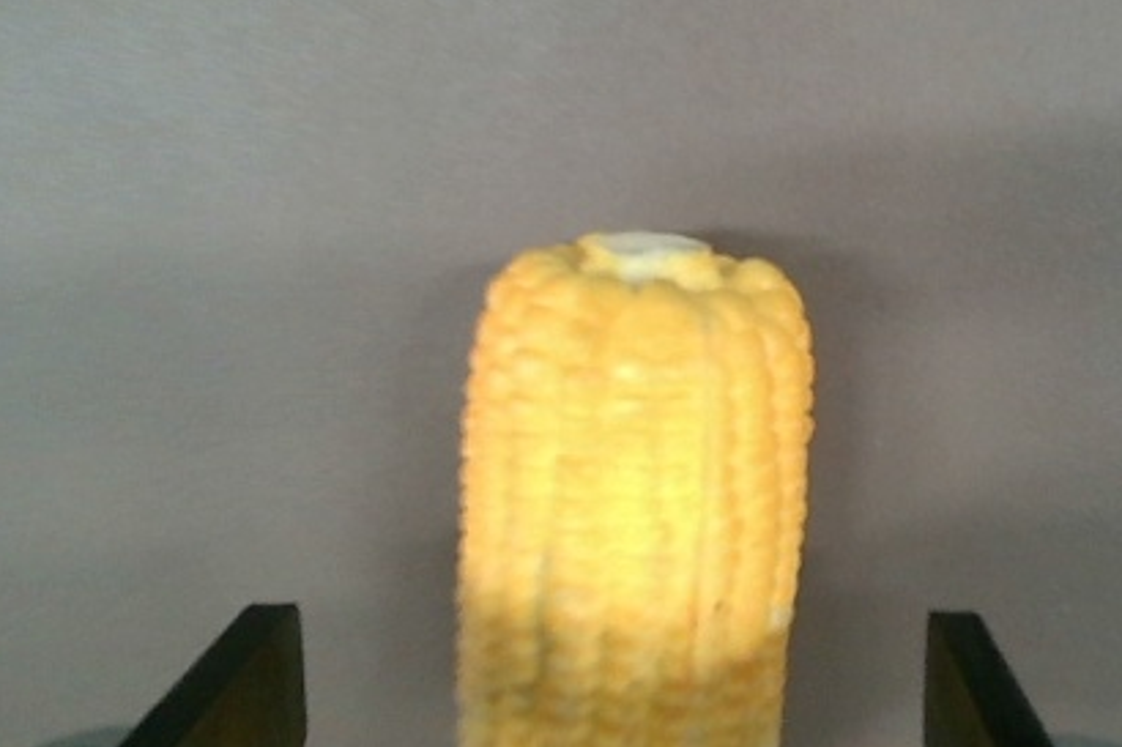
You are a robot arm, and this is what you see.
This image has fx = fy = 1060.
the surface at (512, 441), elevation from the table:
5 cm.
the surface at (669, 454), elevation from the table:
5 cm.
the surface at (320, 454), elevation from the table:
0 cm.
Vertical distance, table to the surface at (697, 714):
5 cm.
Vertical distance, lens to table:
18 cm.
